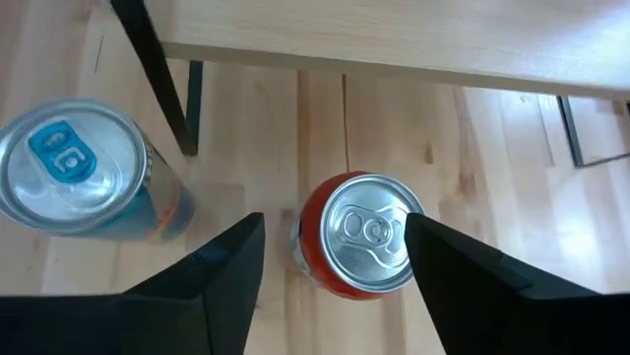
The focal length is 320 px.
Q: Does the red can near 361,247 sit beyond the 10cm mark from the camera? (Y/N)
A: Y.
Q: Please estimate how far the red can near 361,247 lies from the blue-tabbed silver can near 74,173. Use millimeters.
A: ~121mm
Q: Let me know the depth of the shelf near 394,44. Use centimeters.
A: About 14.9cm from the camera.
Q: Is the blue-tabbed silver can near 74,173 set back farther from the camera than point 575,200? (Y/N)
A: N.
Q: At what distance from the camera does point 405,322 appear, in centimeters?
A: It's 26.6cm away.
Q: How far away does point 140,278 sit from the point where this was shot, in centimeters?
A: The camera is 23.1cm from point 140,278.
